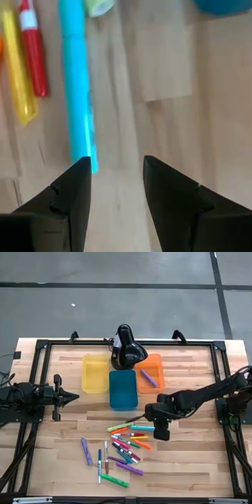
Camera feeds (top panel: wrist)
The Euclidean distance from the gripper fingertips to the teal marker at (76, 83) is 2.6 inches.
